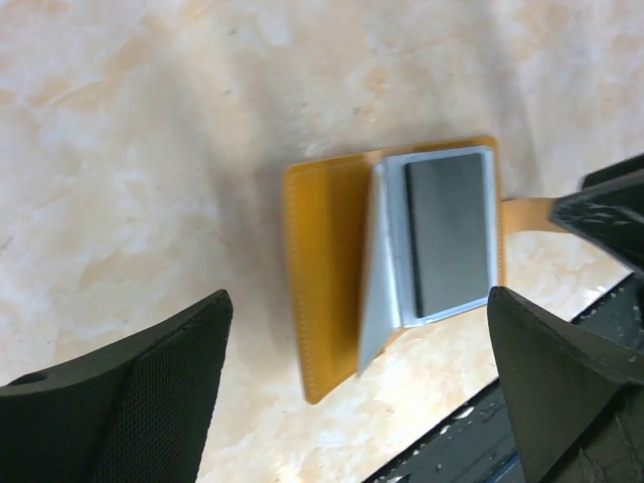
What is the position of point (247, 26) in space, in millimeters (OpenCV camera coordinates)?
(-33, -95, 195)

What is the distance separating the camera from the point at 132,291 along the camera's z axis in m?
0.194

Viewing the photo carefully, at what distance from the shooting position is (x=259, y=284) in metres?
0.215

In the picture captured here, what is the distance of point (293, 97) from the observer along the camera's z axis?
20.7 centimetres

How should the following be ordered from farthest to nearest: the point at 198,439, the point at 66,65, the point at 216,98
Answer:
1. the point at 216,98
2. the point at 66,65
3. the point at 198,439

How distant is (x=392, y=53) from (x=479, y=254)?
0.121 meters

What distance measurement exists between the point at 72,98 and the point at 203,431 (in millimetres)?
136

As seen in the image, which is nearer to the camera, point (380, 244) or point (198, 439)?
point (198, 439)

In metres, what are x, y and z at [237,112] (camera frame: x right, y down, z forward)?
(-0.037, -0.058, 0.199)

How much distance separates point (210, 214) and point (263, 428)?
0.371 feet

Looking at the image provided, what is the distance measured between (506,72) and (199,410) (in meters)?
0.246

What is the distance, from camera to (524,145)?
267 millimetres

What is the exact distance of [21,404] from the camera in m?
0.060

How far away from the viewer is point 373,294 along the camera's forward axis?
0.691 ft

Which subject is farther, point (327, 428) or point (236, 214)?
point (327, 428)

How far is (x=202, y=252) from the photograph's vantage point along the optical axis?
0.203m

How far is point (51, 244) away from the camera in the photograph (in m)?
0.181

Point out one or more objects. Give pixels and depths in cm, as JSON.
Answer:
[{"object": "dark grey credit card", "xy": [446, 231], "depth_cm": 23.5}]
